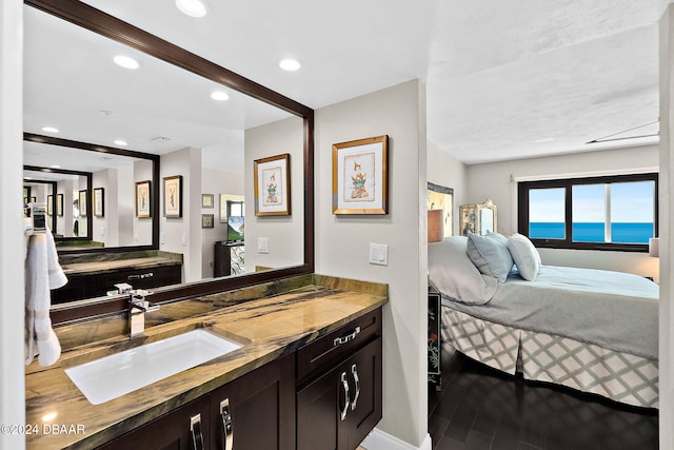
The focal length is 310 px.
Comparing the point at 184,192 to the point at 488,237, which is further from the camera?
the point at 488,237

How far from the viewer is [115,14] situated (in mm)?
1190

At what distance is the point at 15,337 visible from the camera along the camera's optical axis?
560 mm

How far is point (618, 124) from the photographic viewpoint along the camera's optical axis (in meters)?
3.17

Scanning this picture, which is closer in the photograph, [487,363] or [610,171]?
[487,363]

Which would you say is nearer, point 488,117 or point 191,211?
point 191,211

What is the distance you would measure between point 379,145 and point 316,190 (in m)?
0.55

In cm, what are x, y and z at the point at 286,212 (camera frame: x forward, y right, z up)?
(210, -34, 9)

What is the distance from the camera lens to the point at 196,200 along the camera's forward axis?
1603 mm

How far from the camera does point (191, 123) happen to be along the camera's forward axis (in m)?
1.67

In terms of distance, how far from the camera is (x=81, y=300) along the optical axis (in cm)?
118

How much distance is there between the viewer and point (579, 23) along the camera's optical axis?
1.29 metres

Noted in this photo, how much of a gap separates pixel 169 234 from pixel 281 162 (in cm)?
86

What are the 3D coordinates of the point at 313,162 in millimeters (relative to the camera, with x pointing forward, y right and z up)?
(2146, -165, 434)

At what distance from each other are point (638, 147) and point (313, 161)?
475 centimetres

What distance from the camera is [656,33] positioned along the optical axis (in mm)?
1563

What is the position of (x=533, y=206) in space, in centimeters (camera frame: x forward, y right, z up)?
(512, 327, 32)

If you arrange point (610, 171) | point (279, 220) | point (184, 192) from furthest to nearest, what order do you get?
point (610, 171)
point (279, 220)
point (184, 192)

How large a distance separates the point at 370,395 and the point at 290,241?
1.05 meters

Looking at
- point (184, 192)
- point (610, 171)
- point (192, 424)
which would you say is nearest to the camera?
point (192, 424)

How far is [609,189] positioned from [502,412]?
4.19m

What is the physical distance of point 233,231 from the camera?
1.80 metres

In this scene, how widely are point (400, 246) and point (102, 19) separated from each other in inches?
66.3
